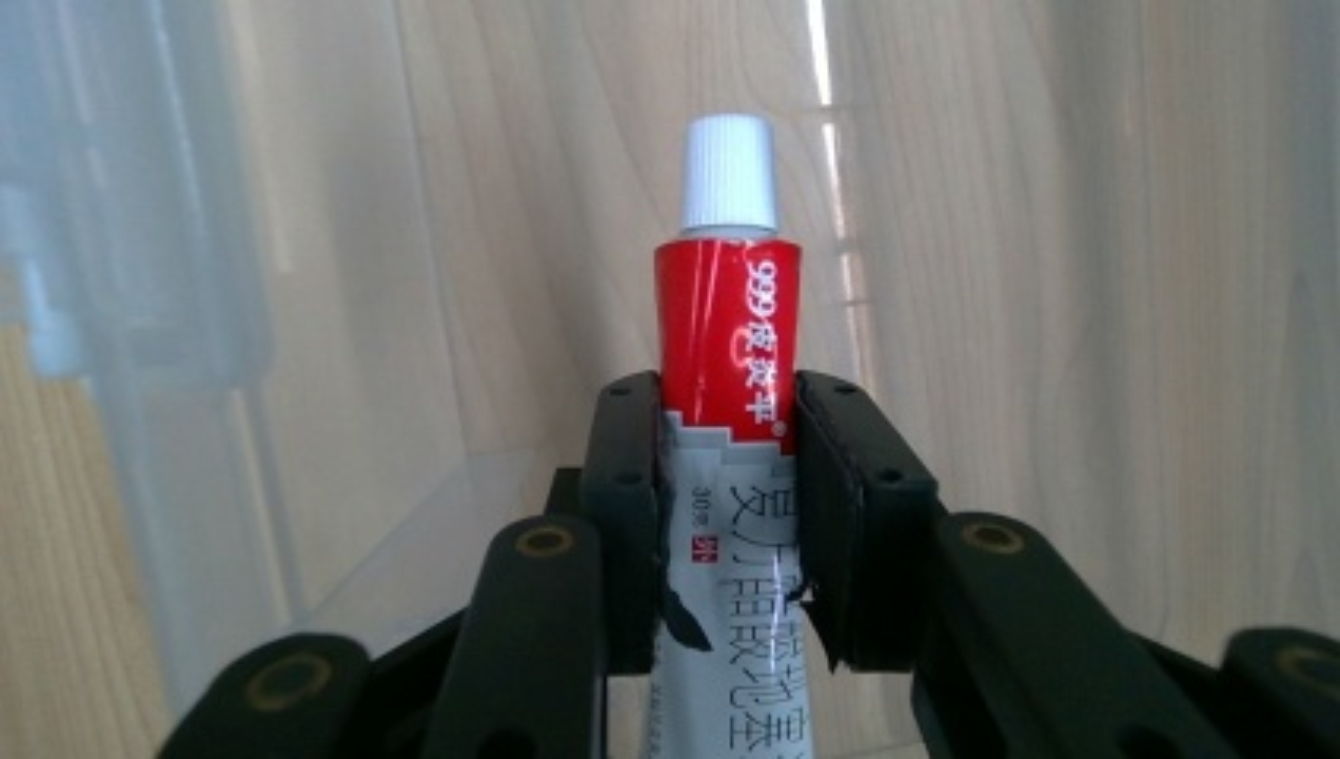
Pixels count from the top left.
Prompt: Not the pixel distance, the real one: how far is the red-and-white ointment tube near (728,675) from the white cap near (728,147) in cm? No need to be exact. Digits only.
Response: 7

